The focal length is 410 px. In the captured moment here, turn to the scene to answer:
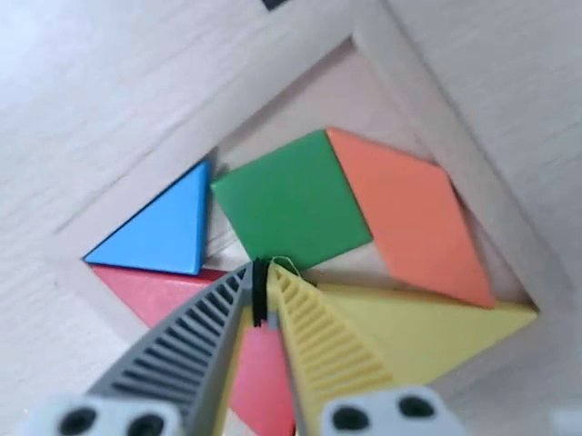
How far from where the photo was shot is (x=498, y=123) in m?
0.120

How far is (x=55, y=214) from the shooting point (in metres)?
0.129

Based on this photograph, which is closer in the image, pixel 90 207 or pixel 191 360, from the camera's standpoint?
pixel 191 360

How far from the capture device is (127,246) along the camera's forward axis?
5.00 inches

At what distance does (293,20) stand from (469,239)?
3.19 inches

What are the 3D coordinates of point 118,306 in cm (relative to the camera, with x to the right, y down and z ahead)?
(-5.3, 3.1, 13.7)

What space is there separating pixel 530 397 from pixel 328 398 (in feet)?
0.358

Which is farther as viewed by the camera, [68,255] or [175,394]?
[68,255]

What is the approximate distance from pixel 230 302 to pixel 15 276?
3.04 inches

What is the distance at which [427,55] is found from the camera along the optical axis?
0.114 m

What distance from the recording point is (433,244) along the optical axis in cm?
12.5

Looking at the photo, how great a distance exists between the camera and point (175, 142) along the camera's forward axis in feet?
0.395

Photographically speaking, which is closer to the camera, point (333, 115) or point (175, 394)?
point (175, 394)

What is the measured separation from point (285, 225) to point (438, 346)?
6.3 centimetres

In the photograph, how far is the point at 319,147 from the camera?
116mm

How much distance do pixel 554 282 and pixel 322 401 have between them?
98 mm

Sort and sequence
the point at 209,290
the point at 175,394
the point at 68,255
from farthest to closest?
the point at 68,255
the point at 209,290
the point at 175,394

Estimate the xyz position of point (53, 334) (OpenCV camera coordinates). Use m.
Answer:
(-0.078, 0.042, 0.141)

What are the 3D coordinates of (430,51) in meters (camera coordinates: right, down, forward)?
(0.041, -0.044, 0.114)

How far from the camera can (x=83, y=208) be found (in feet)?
0.420

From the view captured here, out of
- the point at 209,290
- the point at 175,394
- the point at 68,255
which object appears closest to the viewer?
the point at 175,394

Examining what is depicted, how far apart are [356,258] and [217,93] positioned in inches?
2.56

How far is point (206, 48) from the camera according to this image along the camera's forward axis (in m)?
0.114
